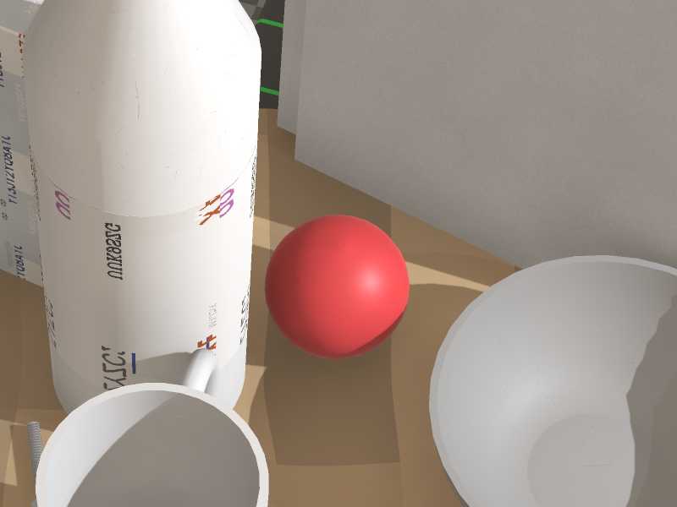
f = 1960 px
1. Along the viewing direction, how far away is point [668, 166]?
725 mm
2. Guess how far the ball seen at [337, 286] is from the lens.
741 mm
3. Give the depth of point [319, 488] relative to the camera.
748 mm
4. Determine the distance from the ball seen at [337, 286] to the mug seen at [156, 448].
100 mm
